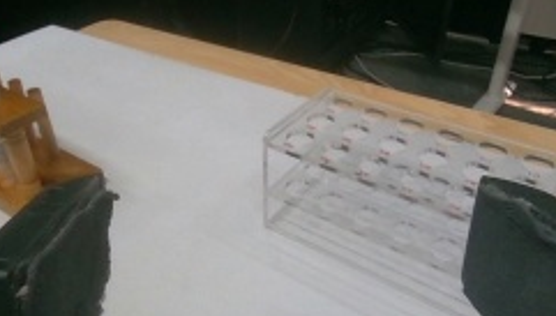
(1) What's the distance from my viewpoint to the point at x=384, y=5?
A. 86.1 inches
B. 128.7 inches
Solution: A
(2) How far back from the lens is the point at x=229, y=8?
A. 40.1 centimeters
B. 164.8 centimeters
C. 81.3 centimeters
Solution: B
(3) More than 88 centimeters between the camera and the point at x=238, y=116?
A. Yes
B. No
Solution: B
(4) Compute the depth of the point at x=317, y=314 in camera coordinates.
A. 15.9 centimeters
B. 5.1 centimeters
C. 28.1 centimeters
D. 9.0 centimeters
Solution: C
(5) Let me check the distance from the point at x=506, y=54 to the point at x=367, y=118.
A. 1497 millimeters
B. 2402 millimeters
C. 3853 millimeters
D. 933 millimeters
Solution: A
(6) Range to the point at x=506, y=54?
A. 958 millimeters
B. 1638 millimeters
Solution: B
